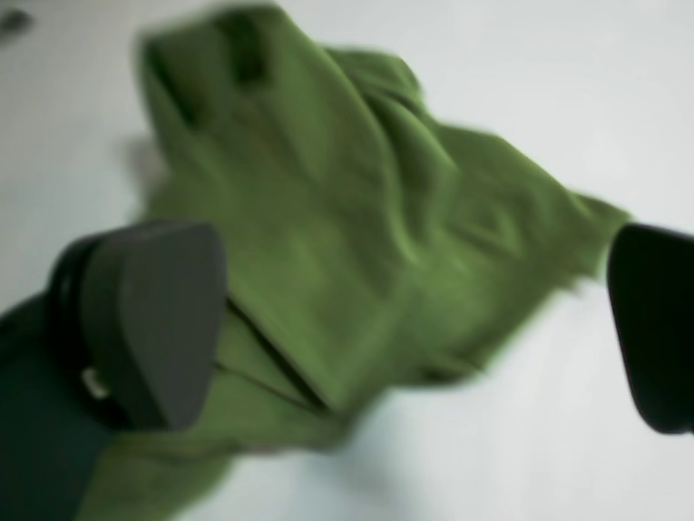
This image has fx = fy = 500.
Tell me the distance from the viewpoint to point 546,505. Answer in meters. Approx. 0.198 m
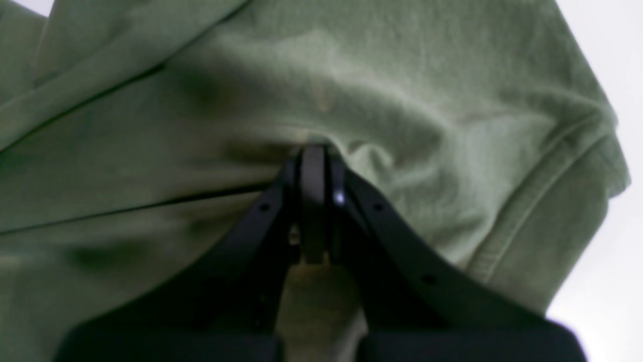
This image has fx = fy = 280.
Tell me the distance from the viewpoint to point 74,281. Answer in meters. Approx. 0.127 m
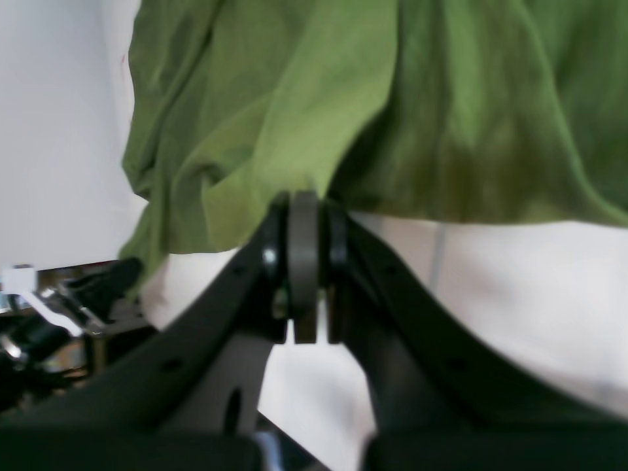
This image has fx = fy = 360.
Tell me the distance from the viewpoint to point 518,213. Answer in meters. Approx. 0.127 m
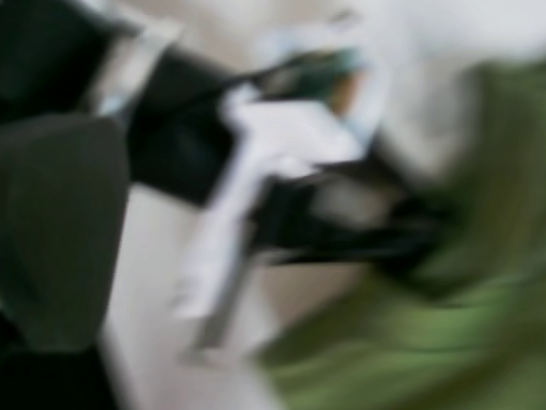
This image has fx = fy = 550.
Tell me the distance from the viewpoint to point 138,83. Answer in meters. Approx. 0.212 m
